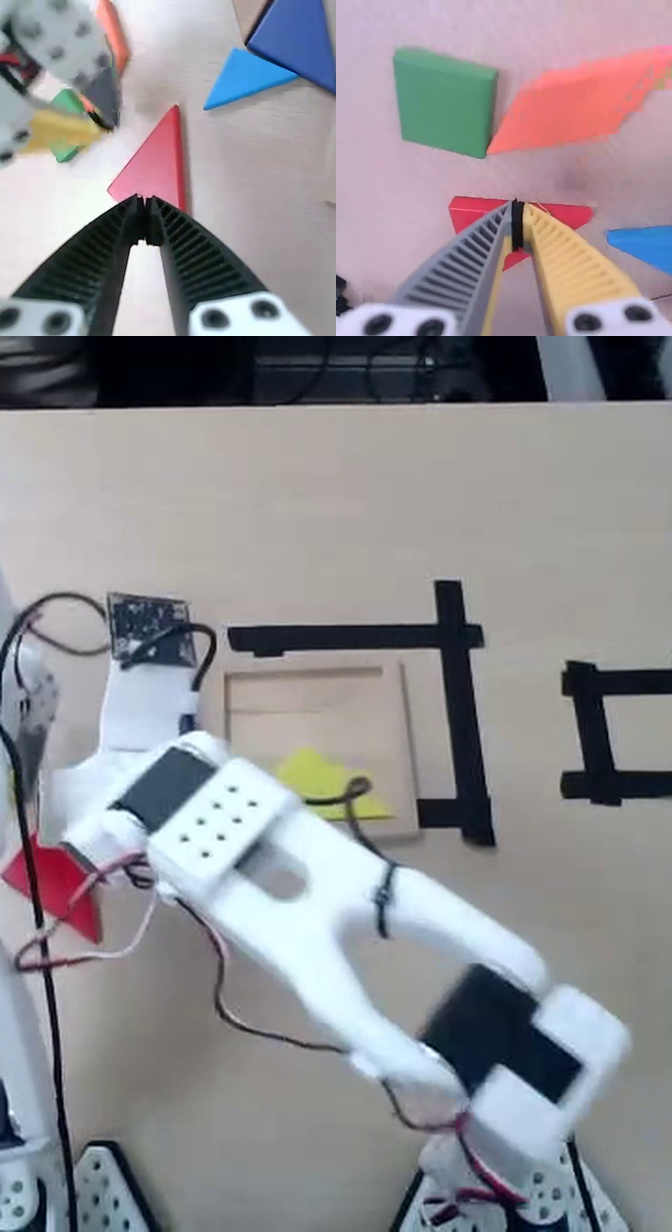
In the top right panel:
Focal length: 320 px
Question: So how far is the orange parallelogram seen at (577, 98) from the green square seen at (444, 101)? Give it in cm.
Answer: 5 centimeters

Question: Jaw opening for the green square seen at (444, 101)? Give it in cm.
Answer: 3 centimeters

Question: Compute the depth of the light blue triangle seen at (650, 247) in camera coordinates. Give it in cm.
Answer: 14 centimeters

